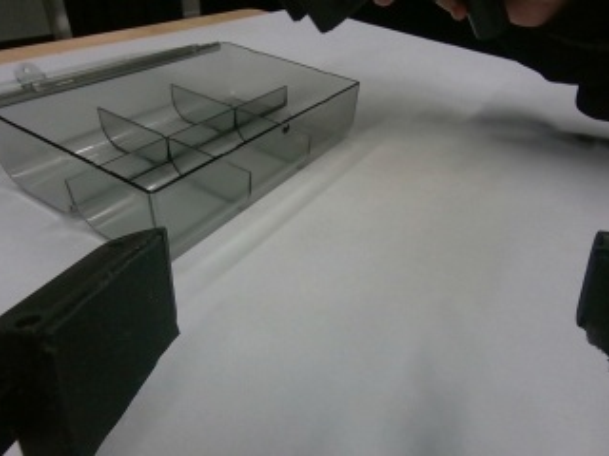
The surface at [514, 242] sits 23.3 cm from the camera.
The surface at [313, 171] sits 27.6 cm from the camera.
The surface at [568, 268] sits 21.8 cm from the camera.
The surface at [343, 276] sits 20.3 cm from the camera.
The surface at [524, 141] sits 34.3 cm from the camera.
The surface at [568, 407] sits 15.4 cm from the camera.
